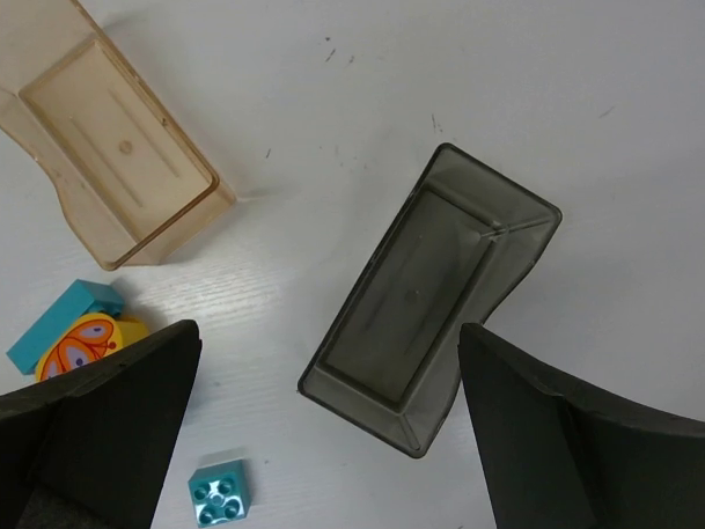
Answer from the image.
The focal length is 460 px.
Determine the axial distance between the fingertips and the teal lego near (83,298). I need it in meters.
The teal lego near (83,298): 0.082m.
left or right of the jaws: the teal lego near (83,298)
The answer is left.
